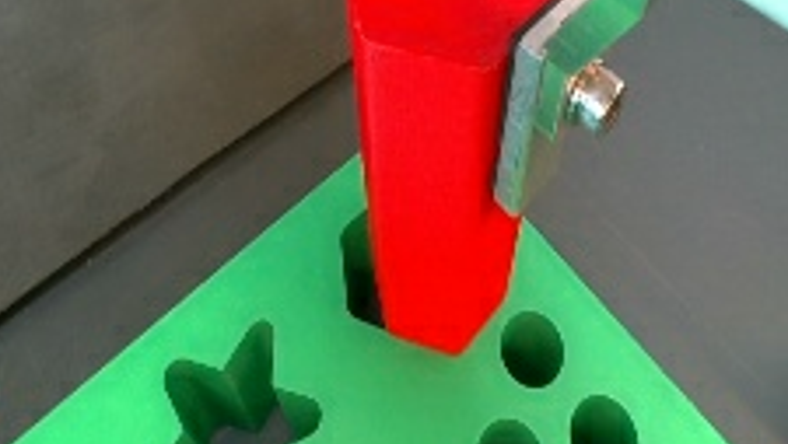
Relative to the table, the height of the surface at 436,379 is 0.049 m.
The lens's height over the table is 0.223 m.
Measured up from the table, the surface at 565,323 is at 0.049 m.
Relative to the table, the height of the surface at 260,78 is 0.020 m.
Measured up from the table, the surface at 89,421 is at 0.049 m.
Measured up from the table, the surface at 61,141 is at 0.036 m.
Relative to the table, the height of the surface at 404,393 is 0.049 m.
